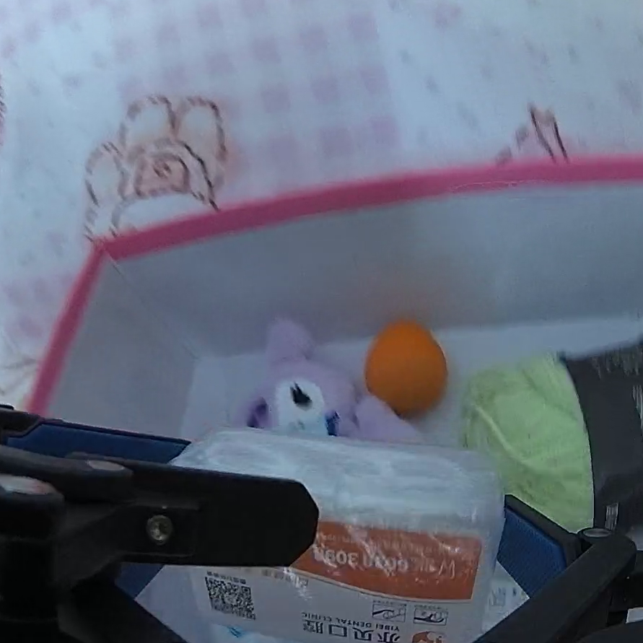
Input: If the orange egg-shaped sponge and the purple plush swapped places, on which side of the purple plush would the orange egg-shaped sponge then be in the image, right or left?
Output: left
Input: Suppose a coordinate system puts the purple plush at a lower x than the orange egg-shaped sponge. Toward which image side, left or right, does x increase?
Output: right
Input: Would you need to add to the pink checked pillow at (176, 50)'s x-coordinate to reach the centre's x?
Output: yes
